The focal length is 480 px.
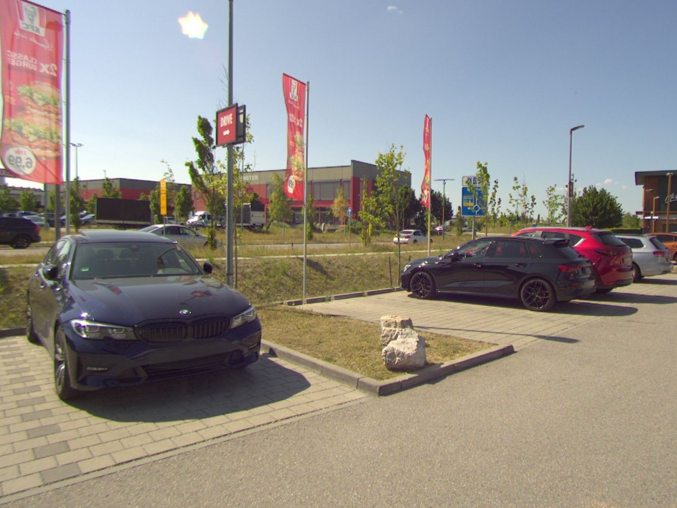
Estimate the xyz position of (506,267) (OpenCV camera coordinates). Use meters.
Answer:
(3.40, 0.26, 9.65)

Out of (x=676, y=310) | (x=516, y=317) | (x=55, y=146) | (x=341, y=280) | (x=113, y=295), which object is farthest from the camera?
(x=341, y=280)

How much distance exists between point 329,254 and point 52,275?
64.8 ft

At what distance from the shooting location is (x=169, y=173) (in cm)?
4257

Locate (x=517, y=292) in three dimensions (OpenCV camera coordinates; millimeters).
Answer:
(3630, 738, 9628)

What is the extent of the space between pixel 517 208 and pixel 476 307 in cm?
2178

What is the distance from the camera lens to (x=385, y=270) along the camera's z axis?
22.4 meters

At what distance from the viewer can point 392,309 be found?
9.47 m

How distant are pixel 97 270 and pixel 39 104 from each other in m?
7.36

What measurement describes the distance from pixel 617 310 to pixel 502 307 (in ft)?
6.82

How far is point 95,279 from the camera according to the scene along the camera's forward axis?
16.9 ft

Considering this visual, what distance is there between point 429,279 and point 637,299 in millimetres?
4616

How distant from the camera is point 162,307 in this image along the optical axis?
443 centimetres

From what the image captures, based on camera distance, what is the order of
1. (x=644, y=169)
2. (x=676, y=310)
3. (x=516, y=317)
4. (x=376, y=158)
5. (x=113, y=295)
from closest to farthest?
(x=113, y=295)
(x=516, y=317)
(x=676, y=310)
(x=376, y=158)
(x=644, y=169)

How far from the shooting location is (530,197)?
94.2ft

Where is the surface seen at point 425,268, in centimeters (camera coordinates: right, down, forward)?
(206, 34, 1130)

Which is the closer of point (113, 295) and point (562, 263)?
point (113, 295)

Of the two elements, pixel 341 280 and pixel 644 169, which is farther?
pixel 644 169

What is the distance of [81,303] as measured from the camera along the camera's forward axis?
14.3 ft

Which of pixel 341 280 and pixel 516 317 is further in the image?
pixel 341 280

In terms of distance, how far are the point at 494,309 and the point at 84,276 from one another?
6987 mm

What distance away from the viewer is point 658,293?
1164 cm

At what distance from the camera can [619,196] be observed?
206ft
